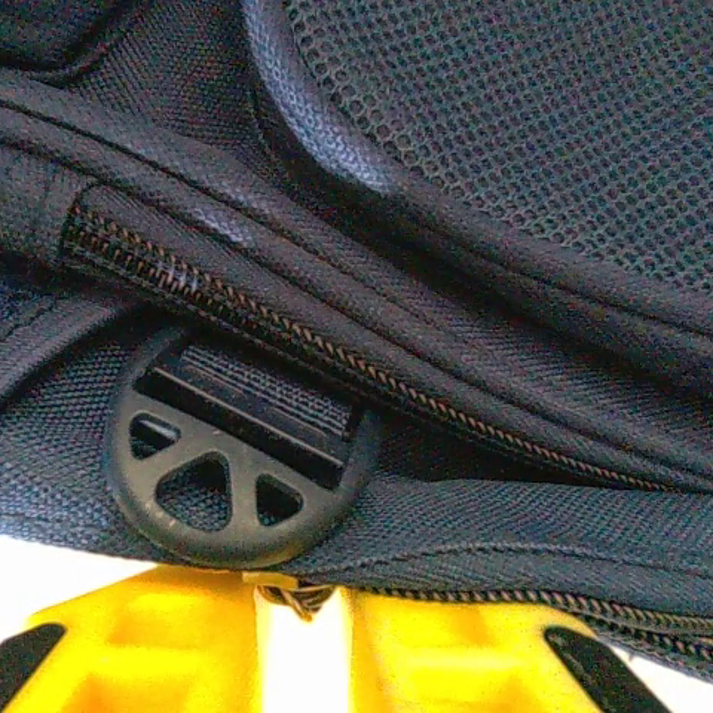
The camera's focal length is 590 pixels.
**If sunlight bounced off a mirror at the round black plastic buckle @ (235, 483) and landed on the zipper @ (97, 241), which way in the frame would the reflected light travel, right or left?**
Left.

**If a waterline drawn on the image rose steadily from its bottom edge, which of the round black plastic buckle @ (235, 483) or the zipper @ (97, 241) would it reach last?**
The zipper.

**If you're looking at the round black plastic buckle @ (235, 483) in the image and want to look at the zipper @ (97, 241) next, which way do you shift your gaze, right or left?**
Left.

